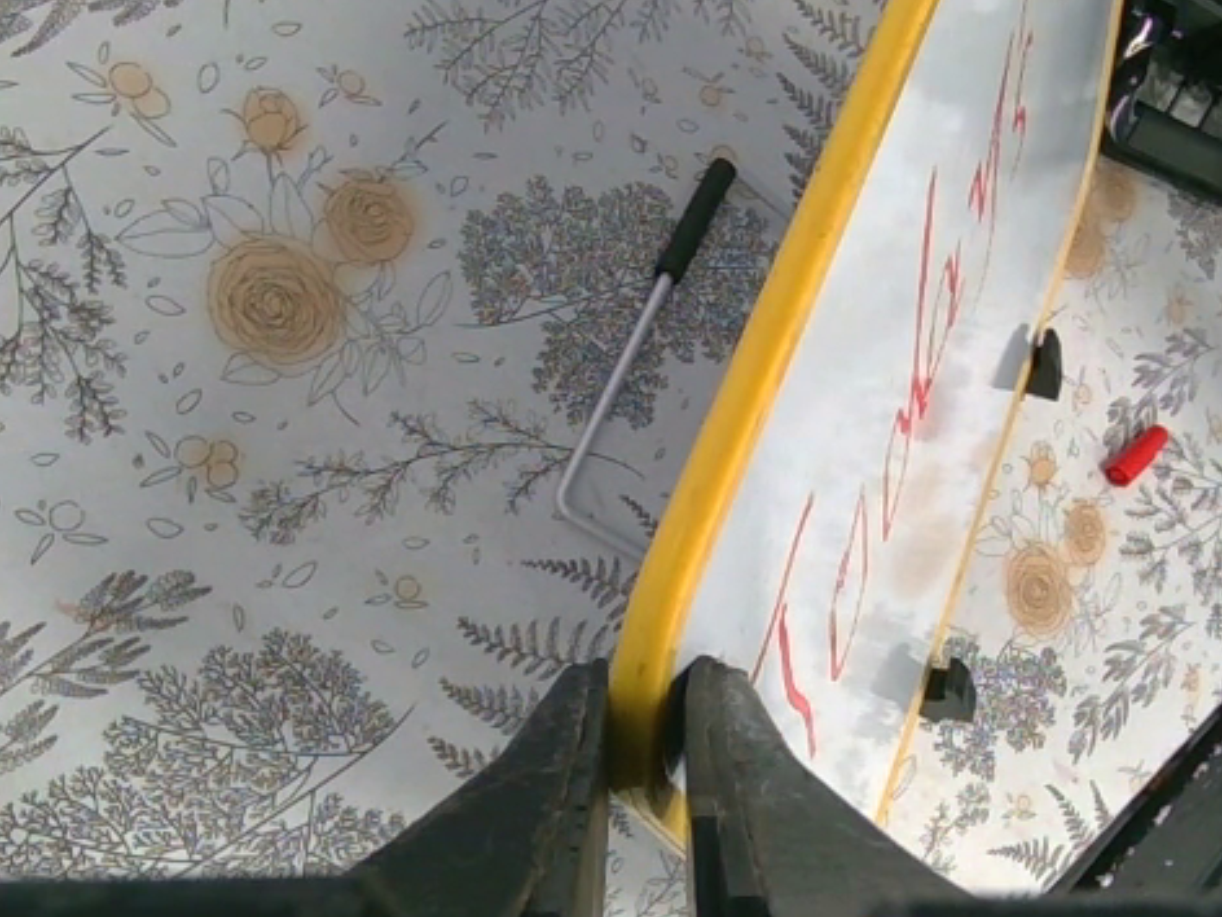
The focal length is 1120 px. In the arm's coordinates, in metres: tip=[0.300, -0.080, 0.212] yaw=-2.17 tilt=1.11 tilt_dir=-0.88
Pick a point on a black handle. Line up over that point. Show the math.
Black handle: at (721, 172)
Going straight down, the gripper lands at: (322, 715)
Gap right in the image ≈ 0.130 m
Gap up in the image ≈ 0.199 m
Image right, in the arm's axes = (cos(yaw), sin(yaw)) = (cos(-2.17), sin(-2.17)) = (-0.564, -0.826)
Image up, in the arm's axes = (-sin(yaw), cos(yaw)) = (0.826, -0.564)
Move = gap right × image right + gap up × image up = 0.130 × (-0.564, -0.826) + 0.199 × (0.826, -0.564) = (0.091, -0.220) m
Goal = tip + move = (0.300, -0.080) + (0.091, -0.220) = (0.391, -0.300) m
Length of the move = √(0.091² + (-0.220)²) = 0.238 m
Lined up before the move (within 0.02 m)? 0.238 ≥ 0.02, so no
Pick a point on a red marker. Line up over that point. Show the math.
Red marker: at (1140, 452)
Going straight down, the gripper lands at: (322, 715)
Gap right in the image ≈ 0.361 m
Gap up in the image ≈ 0.126 m
Image right, in the arm's axes = (cos(yaw), sin(yaw)) = (cos(-2.17), sin(-2.17)) = (-0.564, -0.826)
Image up, in the arm's axes = (-sin(yaw), cos(yaw)) = (0.826, -0.564)
Move = gap right × image right + gap up × image up = 0.361 × (-0.564, -0.826) + 0.126 × (0.826, -0.564) = (-0.100, -0.369) m
Goal = tip + move = (0.300, -0.080) + (-0.100, -0.369) = (0.200, -0.449) m
Length of the move = √((-0.100)² + (-0.369)²) = 0.382 m
Lined up before the move (within 0.02 m)? 0.382 ≥ 0.02, so no
